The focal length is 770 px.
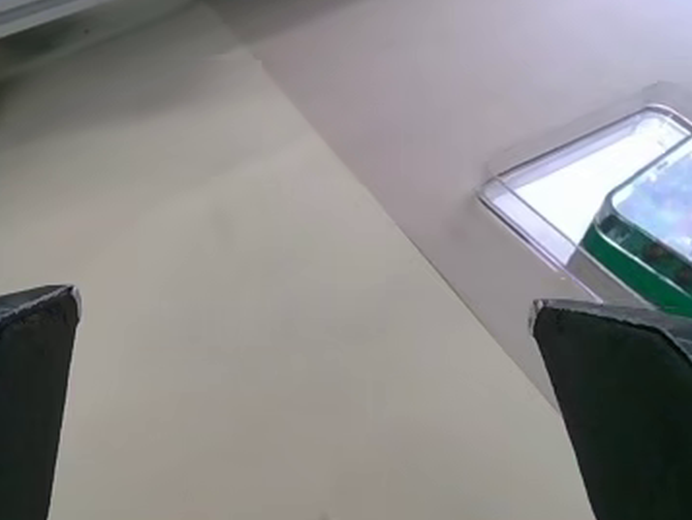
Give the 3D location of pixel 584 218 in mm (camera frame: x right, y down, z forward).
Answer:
(119, -21, 402)

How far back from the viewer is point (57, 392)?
90 millimetres

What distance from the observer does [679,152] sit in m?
0.421

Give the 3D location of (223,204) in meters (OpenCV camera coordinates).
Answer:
(-0.059, -0.027, 0.366)

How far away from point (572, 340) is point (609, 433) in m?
0.013

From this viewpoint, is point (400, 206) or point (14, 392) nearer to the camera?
point (14, 392)

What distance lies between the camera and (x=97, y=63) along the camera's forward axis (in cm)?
42.7

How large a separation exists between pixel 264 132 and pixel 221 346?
0.485ft

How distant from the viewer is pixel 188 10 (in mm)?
483

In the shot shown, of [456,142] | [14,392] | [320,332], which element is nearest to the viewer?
[14,392]

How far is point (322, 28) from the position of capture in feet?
1.627

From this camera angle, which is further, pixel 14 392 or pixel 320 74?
pixel 320 74

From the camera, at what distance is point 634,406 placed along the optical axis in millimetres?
85

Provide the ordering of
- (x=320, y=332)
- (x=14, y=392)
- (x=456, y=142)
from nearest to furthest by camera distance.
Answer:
1. (x=14, y=392)
2. (x=320, y=332)
3. (x=456, y=142)

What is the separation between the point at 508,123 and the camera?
455 millimetres

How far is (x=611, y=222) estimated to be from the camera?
0.378 meters

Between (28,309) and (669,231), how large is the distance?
339 mm

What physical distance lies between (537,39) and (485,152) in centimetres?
14.2

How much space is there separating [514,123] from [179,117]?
0.630ft

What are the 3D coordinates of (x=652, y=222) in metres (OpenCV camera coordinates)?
(0.140, -0.017, 0.371)

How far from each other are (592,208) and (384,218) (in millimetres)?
110

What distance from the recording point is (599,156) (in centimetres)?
44.5
